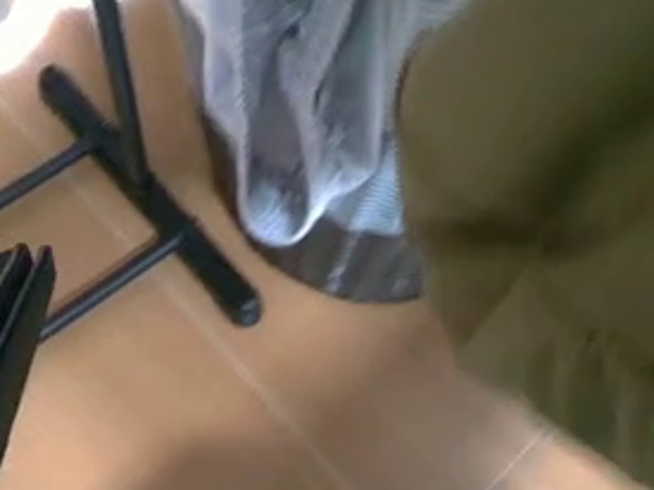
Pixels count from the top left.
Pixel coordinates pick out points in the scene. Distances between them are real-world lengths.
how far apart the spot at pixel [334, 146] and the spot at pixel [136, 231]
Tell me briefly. Around 15.4 inches.
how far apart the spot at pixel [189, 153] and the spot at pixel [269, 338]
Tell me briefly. Around 9.1 inches.
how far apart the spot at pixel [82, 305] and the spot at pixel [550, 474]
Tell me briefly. Around 19.8 inches.
